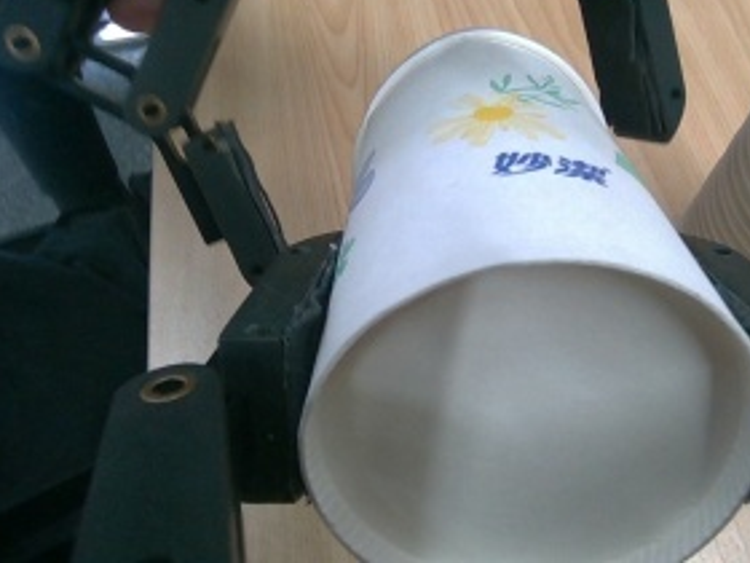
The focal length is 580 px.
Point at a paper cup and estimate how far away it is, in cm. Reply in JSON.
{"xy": [537, 411], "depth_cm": 7.8}
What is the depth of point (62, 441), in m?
0.266
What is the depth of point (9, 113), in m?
0.405
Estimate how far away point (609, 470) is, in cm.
8.0
